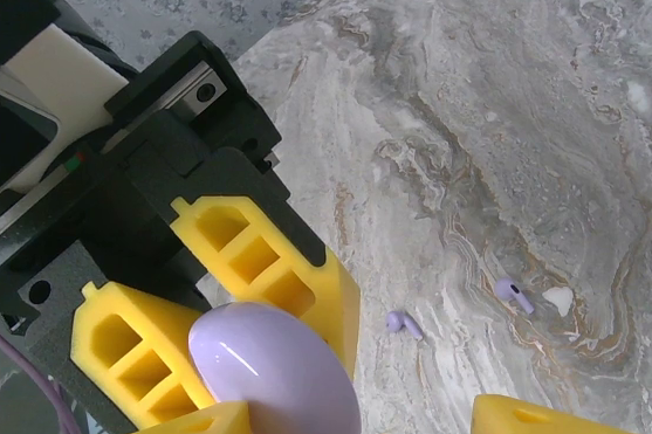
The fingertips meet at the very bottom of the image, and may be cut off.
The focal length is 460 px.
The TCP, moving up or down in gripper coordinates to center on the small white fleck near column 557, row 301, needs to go 10.3 cm down.
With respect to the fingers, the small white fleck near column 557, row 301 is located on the right.
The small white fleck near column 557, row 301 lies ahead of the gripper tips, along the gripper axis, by 20.2 cm.
